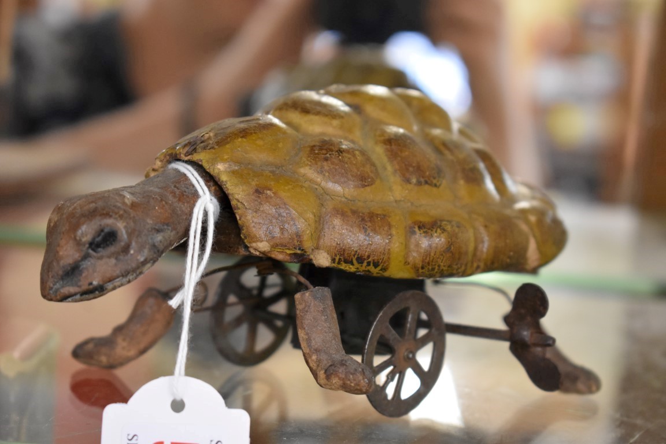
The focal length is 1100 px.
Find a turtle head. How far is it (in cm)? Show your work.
Position in the image: (100, 244)
Edges: (40, 279), (154, 212)
Size in the image = sqrt((154 - 40)^2 + (279 - 212)^2) = 132 px
Actual size: about 3.4 cm
Distance = focal length * actual size / size in the image = 1100 * 3.4 / 132 = 28.3 cm
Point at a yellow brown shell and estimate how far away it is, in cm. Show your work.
Position in the image: (373, 188)
Edges: (167, 148), (563, 232)
Size in the image = sqrt((563 - 167)^2 + (232 - 148)^2) = 405 px
Actual size: about 11.9 cm
Distance = focal length * actual size / size in the image = 1100 * 11.9 / 405 = 32.3 cm
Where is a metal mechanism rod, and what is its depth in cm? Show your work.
Position in the image: (478, 331)
Edges: (446, 326), (510, 336)
Size in the image = sqrt((510 - 446)^2 + (336 - 326)^2) = 65 px
Actual size: about 2.1 cm
Distance = focal length * actual size / size in the image = 1100 * 2.1 / 65 = 35.5 cm
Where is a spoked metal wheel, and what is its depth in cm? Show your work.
Position in the image: (407, 354)
Edges: (392, 415), (417, 291)
Size in the image = sqrt((417 - 392)^2 + (415 - 291)^2) = 126 px
Actual size: about 3.8 cm
Distance = focal length * actual size / size in the image = 1100 * 3.8 / 126 = 33.2 cm
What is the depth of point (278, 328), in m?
0.39
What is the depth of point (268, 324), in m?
0.38
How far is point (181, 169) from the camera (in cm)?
31.1
